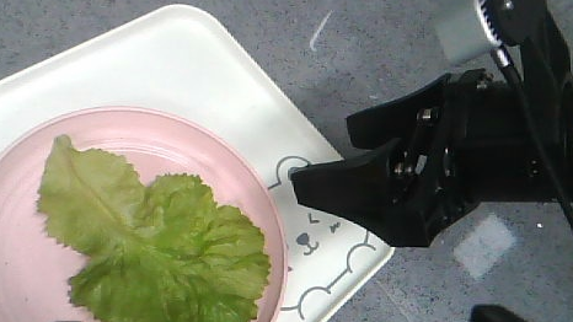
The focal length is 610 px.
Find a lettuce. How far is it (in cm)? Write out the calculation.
Position in the image: (173, 275)
Opposite edges: (46, 221), (260, 293)
Span in the image = √((260 − 46)² + (293 − 221)²) = 226 px
True span ≈ 13.9 cm
Depth = focal length × true span ÷ span in the image = 610 × 13.9 ÷ 226 = 37.5 cm
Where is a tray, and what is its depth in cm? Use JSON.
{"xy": [171, 60], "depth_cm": 46.3}
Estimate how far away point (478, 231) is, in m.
0.503
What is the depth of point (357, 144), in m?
0.409
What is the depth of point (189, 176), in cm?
39.0
